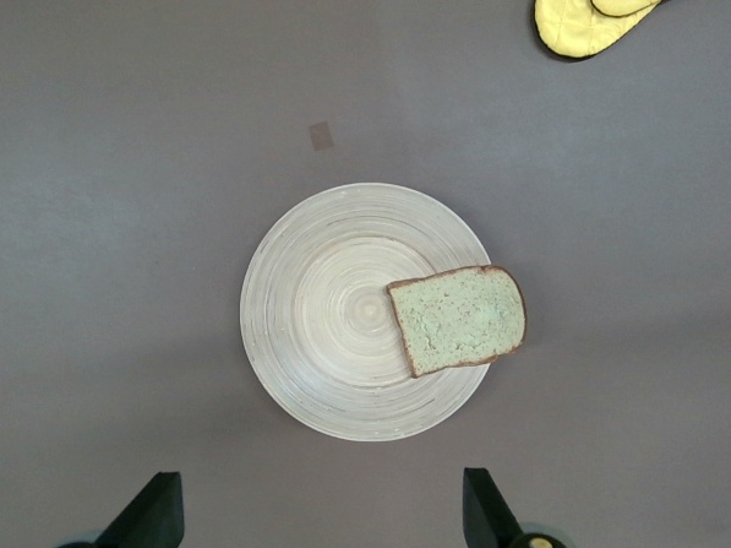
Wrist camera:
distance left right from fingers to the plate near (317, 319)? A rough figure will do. left by 36 millimeters
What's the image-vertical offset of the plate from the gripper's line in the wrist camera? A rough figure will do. up by 2 millimeters
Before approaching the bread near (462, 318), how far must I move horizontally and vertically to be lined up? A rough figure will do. right by 129 millimeters, then up by 10 millimeters
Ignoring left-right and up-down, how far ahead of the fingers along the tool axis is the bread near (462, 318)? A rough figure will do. approximately 368 millimeters
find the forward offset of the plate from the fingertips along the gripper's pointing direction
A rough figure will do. approximately 415 millimeters
